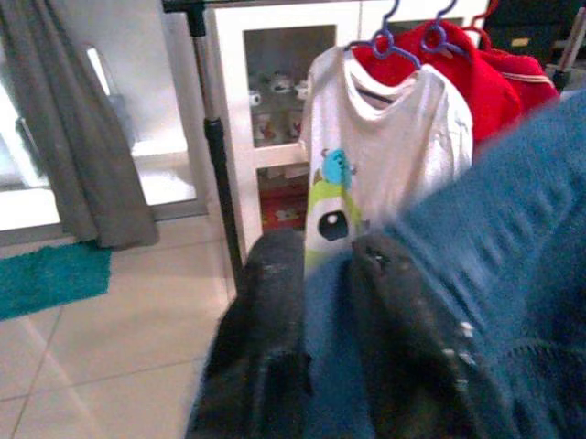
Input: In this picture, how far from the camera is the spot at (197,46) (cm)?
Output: In this image, the depth of the spot at (197,46) is roughly 51.8 centimeters.
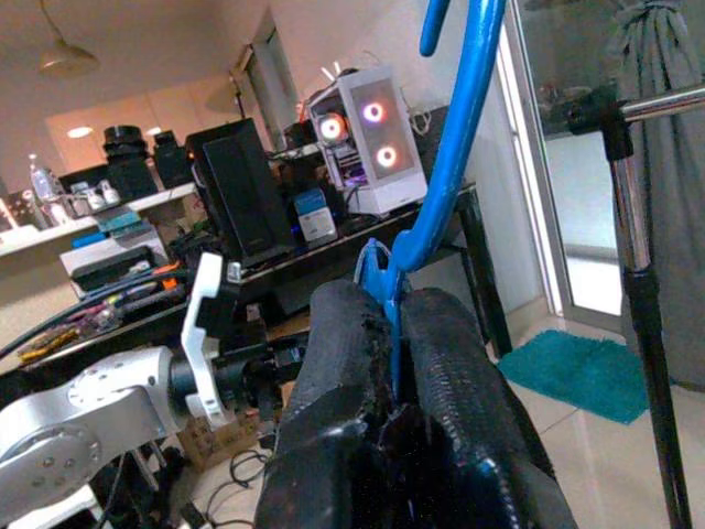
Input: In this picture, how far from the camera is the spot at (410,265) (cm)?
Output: In this image, the depth of the spot at (410,265) is roughly 8.2 centimeters.
